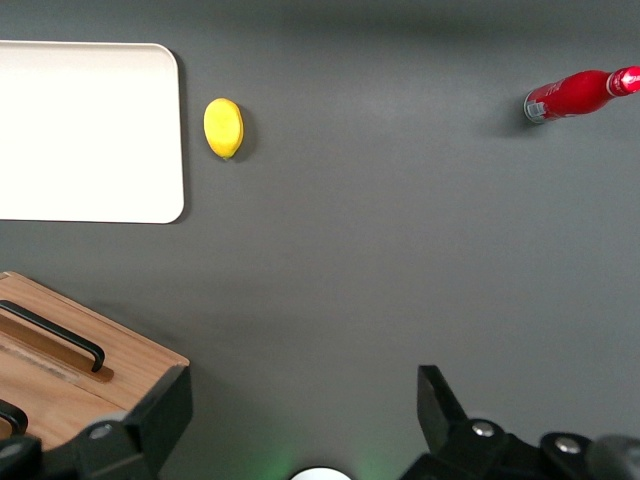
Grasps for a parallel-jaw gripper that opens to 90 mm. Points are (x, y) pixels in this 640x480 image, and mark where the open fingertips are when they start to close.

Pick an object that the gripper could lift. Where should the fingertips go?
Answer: [[200, 134], [255, 121]]

